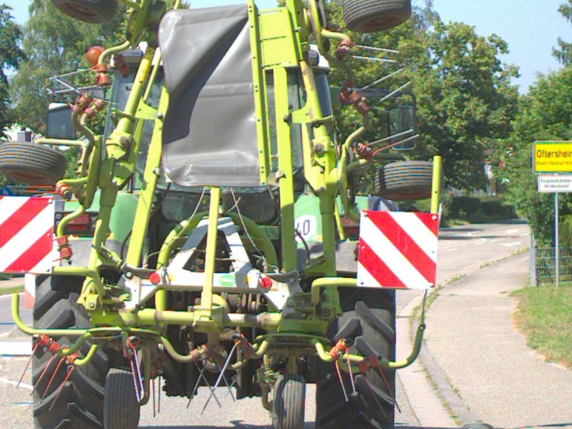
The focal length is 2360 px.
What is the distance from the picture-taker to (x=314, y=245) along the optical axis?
13218 millimetres

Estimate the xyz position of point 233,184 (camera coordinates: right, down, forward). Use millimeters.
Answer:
(-276, -157, 12412)

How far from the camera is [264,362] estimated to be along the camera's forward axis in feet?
41.8

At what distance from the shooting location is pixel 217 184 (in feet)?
40.7

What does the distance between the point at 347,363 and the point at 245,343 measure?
6.11 ft

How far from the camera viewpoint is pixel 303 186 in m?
13.2

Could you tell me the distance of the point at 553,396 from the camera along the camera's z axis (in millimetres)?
21465

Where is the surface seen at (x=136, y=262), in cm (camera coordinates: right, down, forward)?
(-85, 27, 1336)

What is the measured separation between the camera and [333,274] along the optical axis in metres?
13.1

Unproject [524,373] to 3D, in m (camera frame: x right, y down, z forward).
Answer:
(2.52, 1.67, 25.05)

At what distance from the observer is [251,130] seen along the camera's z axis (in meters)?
12.5

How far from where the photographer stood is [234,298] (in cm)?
1317

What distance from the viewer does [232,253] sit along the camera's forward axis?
13.1 m
